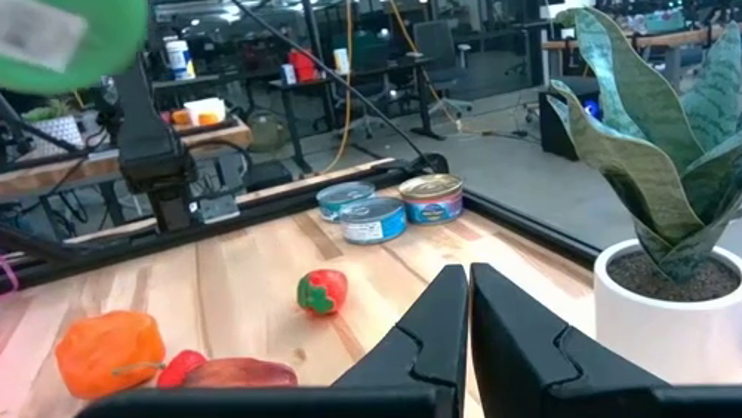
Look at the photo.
Suppose a grasp at the current spot misses the orange pepper near (108, 349). Seen from the camera, which side of the empty grasp is the orange pepper near (108, 349) on, right or left?
A. right
B. left
B. left
In pixel coordinates, is x of the strawberry near (322, 289) minus x of the green bottle near (52, 14) negative or positive?
A. positive
B. negative
A. positive
Select false or true: in the wrist camera view, the gripper is to the right of the orange pepper near (108, 349).
A. true
B. false
A. true
Excluding the object nearer the right edge of the view, which one remains, the green bottle near (52, 14) or the strawberry near (322, 289)?
A. the strawberry
B. the green bottle
B. the green bottle
